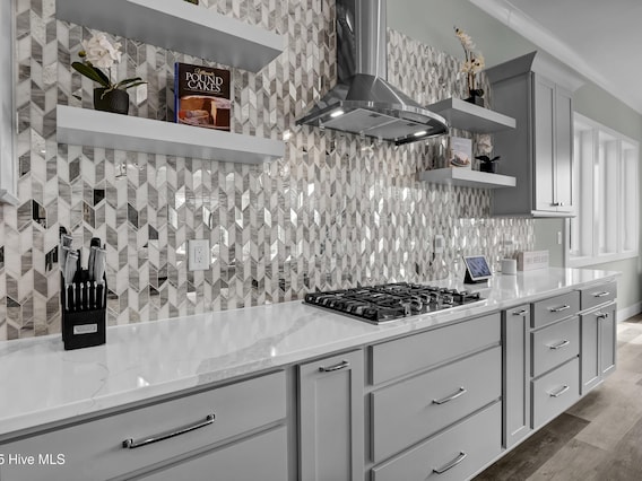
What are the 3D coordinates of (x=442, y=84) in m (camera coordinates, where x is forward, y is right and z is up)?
(2.78, 0.84, 1.08)

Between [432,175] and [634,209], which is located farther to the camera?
[634,209]

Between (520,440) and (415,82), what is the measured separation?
85.1 inches

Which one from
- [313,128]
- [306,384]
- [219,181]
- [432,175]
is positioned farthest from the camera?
[432,175]

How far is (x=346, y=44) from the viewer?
214 cm

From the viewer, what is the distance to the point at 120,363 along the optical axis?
3.58 ft

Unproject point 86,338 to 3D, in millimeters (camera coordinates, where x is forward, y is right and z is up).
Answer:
(1214, -701, -292)

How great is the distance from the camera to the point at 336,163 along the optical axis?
2.18m

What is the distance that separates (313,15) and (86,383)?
196 cm

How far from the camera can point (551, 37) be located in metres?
3.74

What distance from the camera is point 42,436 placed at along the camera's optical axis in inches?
32.8

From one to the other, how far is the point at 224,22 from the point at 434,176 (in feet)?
4.93

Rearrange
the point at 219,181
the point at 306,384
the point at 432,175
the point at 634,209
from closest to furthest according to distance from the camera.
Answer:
the point at 306,384 < the point at 219,181 < the point at 432,175 < the point at 634,209

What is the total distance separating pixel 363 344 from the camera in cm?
137

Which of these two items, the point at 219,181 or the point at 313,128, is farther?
the point at 313,128

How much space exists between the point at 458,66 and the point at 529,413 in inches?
91.4

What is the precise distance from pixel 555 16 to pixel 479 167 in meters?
1.59

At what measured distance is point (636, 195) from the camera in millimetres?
5637

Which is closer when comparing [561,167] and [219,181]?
[219,181]

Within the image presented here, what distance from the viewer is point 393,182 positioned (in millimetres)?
2433

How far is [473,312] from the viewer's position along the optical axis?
1745 mm

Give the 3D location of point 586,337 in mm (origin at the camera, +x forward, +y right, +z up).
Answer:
(2664, 1764, -643)

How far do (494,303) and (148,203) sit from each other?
1.57 metres
